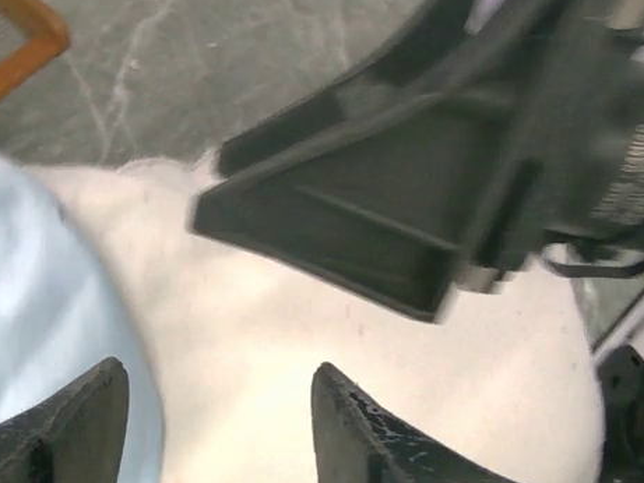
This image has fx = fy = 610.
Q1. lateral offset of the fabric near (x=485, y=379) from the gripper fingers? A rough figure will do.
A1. 14 centimeters to the right

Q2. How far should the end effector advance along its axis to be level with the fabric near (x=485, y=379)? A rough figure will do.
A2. 9 centimeters

